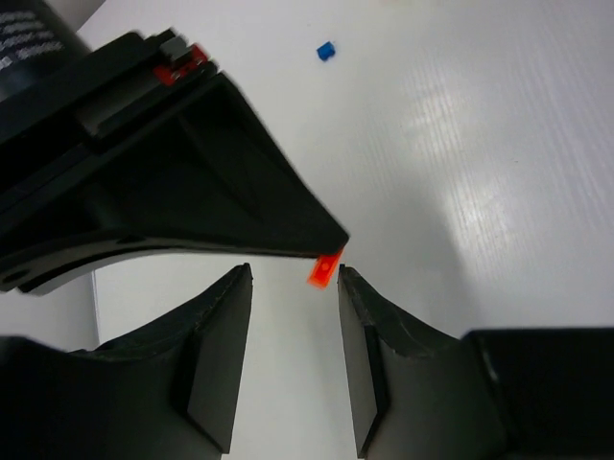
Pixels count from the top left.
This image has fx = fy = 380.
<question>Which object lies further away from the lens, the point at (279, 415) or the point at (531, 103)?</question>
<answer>The point at (279, 415)</answer>
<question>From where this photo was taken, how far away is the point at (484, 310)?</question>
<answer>27.7 cm</answer>
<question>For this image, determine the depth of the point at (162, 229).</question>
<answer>12.7 cm</answer>
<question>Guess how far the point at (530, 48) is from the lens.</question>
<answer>27.5 cm</answer>
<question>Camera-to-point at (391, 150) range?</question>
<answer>32.8 cm</answer>
